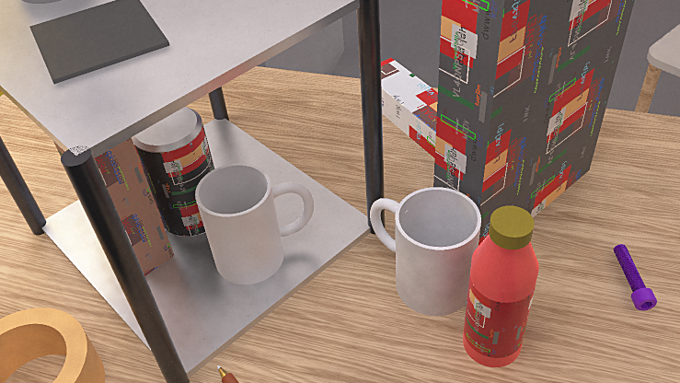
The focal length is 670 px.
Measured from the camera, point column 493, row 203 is 0.593 metres away.
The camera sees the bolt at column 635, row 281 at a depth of 0.598 metres.
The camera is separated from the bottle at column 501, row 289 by 0.488 metres.
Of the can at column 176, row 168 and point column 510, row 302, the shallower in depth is point column 510, row 302.
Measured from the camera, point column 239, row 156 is 0.760 metres away.
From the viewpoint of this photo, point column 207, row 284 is 0.633 metres away.
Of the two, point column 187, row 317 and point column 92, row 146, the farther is point column 187, row 317.
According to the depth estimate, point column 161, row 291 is 0.631 metres from the camera.
